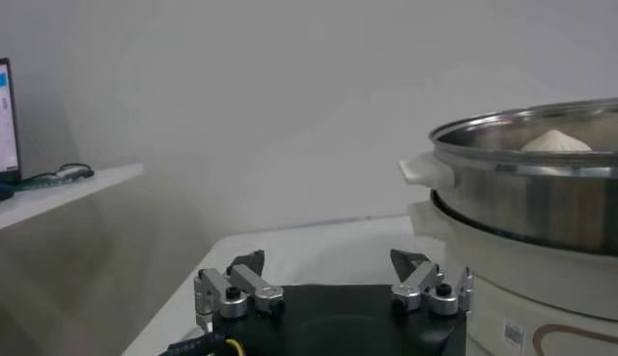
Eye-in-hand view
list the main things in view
gripper, white table, cooker with steel pot, shelf, partial screen, cable, wall
10 centimeters: is the steamer located at (541, 193) farther than that from the camera?
Yes.
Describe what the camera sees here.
An open gripper with metal linkages and dark fingertips points over a white table against a plain pale wall. On the right is a white cooker with a steel pot section on top, and something pale and pointed shows above its rim. A white shelf on the left holds part of a screen and some small electronics with a cable.
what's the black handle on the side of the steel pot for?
The handle is white, not black; likely for lifting.
please estimate depth for the point at (469, 138)
Tell me briefly.
Maybe 42.3 centimeters.
Given 90 centimeters, is the point at (270, 90) nearer the camera than that?
Yes.
Does the point at (617, 131) lie beyond 70 centimeters of the camera?
No.
